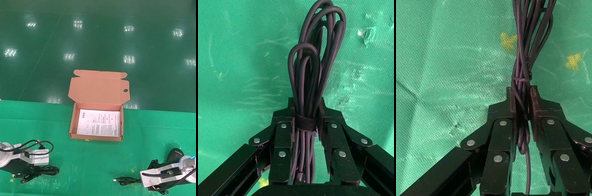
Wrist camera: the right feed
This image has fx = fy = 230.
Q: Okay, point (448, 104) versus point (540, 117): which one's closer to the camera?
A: point (540, 117)
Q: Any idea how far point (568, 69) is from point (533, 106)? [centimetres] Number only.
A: 6.7
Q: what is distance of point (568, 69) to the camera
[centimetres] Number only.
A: 17.8
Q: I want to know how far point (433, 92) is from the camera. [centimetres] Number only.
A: 16.6
